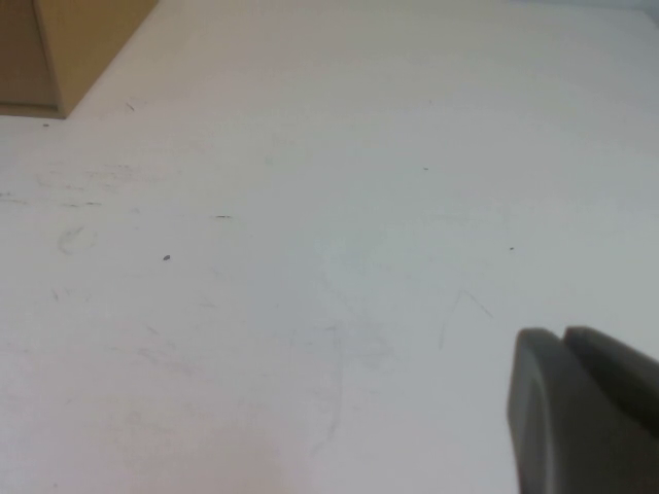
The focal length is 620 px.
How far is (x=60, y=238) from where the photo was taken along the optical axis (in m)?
0.349

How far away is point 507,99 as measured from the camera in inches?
19.49

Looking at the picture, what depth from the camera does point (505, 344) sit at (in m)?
0.297

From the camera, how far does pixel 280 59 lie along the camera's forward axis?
0.545 m

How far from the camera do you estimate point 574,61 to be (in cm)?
55.4

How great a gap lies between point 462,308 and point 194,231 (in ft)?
0.511

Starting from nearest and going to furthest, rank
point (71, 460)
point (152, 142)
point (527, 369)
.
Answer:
point (527, 369) → point (71, 460) → point (152, 142)

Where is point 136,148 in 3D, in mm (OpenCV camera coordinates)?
(-125, -72, 424)

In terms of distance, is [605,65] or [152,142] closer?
[152,142]

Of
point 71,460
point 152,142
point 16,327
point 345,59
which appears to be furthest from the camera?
point 345,59

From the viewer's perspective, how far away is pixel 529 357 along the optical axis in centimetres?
10.4

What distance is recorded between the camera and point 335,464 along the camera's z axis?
246 mm

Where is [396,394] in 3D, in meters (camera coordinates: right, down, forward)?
(0.033, 0.062, 0.272)

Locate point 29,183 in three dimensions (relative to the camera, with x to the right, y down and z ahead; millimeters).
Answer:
(-180, -44, 388)

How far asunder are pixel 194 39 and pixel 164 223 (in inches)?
10.87

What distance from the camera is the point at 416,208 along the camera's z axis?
37.9 cm

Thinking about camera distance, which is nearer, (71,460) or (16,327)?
(71,460)

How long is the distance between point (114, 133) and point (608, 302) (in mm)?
332

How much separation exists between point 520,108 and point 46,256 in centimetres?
35.3

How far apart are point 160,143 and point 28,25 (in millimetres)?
108

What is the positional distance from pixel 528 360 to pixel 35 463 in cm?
21.0

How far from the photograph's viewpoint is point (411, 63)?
1.784 feet

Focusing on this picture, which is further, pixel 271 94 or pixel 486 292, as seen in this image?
pixel 271 94
